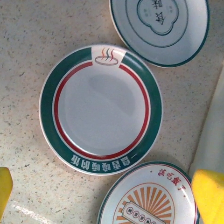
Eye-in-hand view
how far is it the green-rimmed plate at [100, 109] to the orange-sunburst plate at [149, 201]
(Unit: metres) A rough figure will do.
about 0.17 metres
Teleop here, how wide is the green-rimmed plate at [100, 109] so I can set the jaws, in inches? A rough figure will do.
about 7 inches
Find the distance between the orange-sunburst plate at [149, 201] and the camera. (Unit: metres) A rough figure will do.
about 0.29 metres
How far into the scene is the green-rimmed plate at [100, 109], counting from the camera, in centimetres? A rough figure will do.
about 27 centimetres
